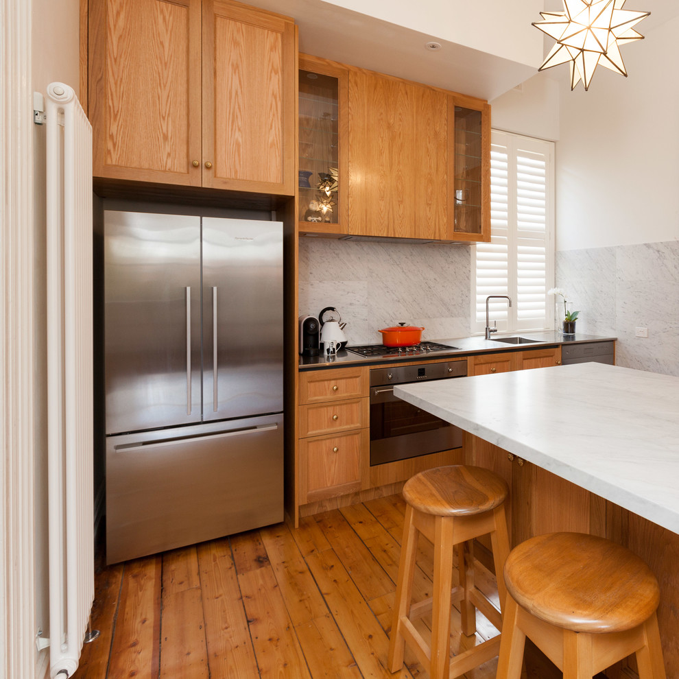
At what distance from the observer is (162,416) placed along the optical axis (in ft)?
6.57

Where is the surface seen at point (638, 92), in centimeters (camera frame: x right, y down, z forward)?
(248, -204, 340)

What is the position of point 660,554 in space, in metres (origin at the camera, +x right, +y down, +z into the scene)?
(0.86, 0.57, 1.10)

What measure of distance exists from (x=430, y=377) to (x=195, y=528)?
5.40 ft

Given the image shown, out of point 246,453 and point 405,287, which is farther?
point 405,287

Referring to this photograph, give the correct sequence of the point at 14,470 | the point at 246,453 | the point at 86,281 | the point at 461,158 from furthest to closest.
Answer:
1. the point at 461,158
2. the point at 246,453
3. the point at 86,281
4. the point at 14,470

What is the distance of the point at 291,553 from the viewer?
2.12 metres

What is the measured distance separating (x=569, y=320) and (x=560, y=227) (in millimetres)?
1029

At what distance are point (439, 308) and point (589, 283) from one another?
61.4 inches

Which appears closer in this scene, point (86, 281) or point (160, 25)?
point (86, 281)

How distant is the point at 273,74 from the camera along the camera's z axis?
7.25ft

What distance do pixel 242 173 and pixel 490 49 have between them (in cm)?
172

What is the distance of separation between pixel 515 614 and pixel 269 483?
1558mm

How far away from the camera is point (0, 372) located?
953mm

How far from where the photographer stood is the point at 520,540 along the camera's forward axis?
1438 mm

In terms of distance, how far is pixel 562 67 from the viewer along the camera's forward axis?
3.77 meters

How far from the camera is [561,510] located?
1.30 m

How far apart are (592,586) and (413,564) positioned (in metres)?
0.61

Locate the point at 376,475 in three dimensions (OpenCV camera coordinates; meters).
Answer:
(0.23, 0.87, 2.62)

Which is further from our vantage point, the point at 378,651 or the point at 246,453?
the point at 246,453

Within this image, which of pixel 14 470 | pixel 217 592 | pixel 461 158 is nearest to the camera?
pixel 14 470

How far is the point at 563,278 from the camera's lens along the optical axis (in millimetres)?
4113

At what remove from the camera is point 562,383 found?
1.62 metres
